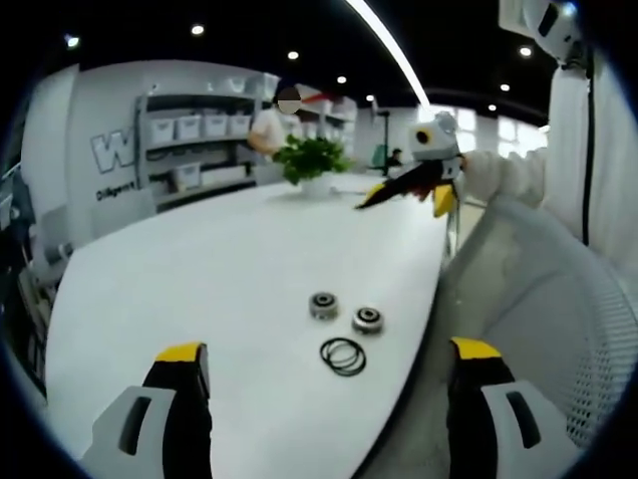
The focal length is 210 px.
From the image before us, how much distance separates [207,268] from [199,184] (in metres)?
2.234

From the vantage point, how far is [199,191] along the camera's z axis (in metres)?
2.113

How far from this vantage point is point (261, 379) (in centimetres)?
18.6

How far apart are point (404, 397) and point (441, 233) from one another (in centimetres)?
52.7

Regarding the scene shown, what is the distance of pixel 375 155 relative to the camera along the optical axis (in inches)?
81.55

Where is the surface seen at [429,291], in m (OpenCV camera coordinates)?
(0.189, 0.088, 0.323)

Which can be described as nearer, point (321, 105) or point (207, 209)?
point (207, 209)

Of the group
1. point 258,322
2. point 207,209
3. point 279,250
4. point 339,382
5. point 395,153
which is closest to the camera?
point 339,382

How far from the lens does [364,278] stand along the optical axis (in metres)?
0.370

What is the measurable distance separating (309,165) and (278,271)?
2.099 feet

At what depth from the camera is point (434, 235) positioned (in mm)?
559

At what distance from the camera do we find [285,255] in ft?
1.503

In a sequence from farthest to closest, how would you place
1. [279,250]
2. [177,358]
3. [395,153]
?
[395,153], [279,250], [177,358]

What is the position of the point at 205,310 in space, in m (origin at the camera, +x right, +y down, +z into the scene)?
(-0.176, 0.108, 0.283)

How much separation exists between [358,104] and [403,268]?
5.581 metres

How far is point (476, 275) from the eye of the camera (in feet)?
0.862

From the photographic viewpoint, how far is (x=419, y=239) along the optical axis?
532 mm

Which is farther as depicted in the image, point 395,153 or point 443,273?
point 395,153

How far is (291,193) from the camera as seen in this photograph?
1156 mm

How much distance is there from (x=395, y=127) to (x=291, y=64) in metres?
2.951

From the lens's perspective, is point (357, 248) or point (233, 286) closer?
point (233, 286)

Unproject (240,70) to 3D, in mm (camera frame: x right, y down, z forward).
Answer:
(-1203, -2560, 2323)

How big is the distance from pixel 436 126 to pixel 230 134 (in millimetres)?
2414
